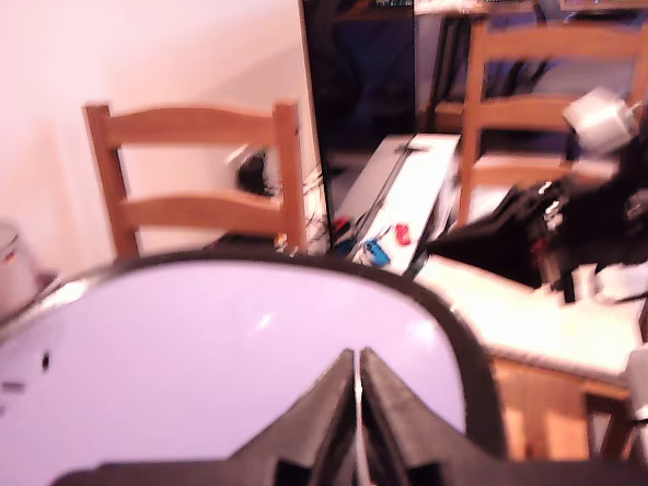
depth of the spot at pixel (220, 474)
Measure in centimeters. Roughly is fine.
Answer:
It's roughly 6 cm from the lens.
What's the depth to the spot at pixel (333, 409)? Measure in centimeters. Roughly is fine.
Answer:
10 cm.
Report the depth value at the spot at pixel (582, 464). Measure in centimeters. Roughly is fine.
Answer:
I'd estimate 5 cm.
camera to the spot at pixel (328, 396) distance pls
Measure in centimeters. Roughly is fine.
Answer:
Approximately 10 cm.
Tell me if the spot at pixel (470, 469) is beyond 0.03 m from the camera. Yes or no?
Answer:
Yes
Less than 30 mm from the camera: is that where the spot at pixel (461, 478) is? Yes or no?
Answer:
No
